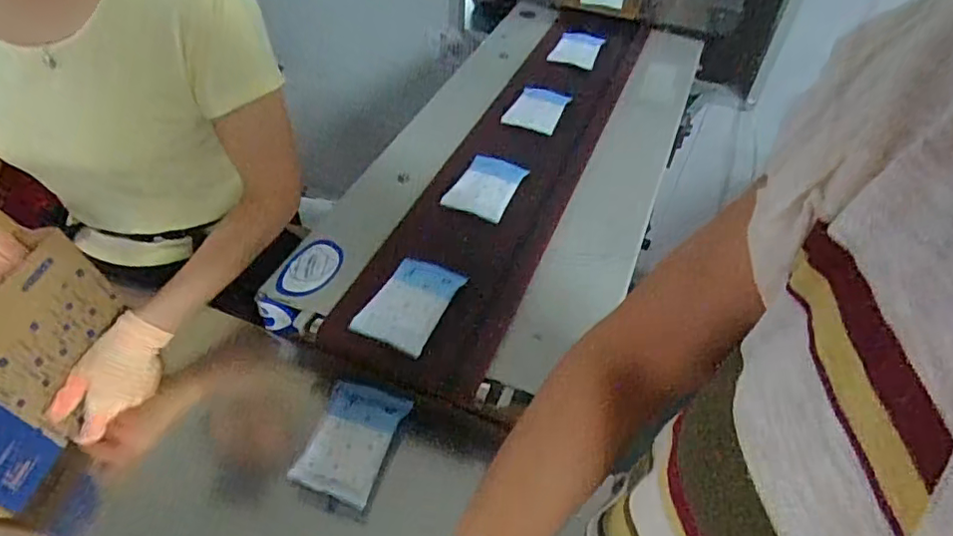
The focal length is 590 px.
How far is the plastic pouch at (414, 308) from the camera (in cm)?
69.6
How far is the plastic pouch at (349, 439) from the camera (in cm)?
65.3
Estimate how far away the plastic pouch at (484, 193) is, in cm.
86.0
